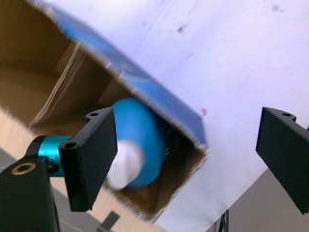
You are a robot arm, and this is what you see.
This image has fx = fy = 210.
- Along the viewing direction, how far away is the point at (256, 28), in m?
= 0.307
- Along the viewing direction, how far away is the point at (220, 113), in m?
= 0.338
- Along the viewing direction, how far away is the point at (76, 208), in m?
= 0.077
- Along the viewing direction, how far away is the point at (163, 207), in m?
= 0.208
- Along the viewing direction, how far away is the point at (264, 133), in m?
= 0.104
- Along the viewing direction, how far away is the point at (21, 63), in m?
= 0.296
